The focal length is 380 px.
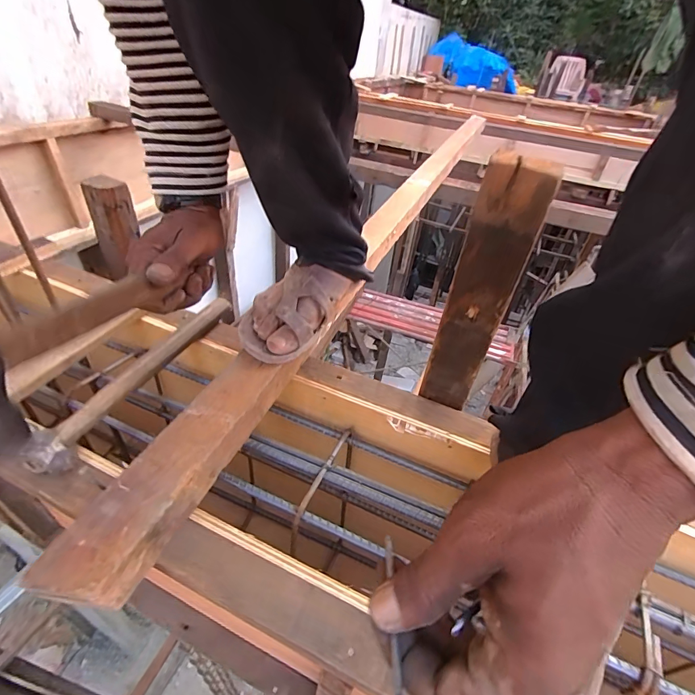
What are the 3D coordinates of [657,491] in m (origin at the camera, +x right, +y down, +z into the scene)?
(0.112, 0.052, 0.136)

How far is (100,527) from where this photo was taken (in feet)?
1.041

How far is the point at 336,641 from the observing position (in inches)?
12.30

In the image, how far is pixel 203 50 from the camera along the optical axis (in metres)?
0.248

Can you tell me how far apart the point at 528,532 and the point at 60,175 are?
5.857ft

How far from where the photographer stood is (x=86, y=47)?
1557 mm

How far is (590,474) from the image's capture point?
0.143 meters

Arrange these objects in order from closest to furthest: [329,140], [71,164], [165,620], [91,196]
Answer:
[329,140]
[165,620]
[91,196]
[71,164]

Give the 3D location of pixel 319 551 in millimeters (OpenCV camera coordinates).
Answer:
(-52, 382, 713)

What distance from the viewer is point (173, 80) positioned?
33.3cm

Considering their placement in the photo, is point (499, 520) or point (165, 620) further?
point (165, 620)

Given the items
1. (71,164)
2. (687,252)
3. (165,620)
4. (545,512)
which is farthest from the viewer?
(71,164)

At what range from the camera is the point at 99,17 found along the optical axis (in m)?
1.559

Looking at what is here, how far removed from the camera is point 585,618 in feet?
0.432

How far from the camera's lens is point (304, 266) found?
1.661 ft

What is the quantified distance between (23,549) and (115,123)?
2210 millimetres

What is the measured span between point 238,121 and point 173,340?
335 millimetres

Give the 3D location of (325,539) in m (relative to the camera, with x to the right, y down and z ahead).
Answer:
(-0.042, 0.367, 0.726)

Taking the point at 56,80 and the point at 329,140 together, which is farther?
the point at 56,80

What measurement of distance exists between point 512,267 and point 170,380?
0.591 metres

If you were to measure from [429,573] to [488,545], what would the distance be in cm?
3.2

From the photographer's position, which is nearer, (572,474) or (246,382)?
(572,474)

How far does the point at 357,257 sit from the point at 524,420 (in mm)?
294
